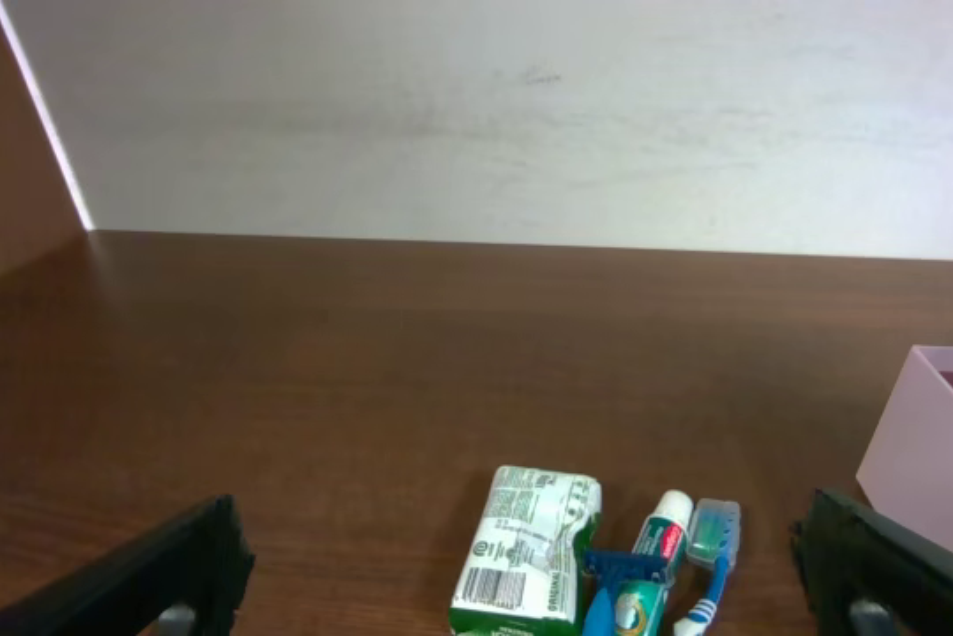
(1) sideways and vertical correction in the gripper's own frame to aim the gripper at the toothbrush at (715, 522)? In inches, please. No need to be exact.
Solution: 4 inches right; 6 inches down
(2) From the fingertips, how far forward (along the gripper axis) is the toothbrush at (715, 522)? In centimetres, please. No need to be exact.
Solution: 14 centimetres
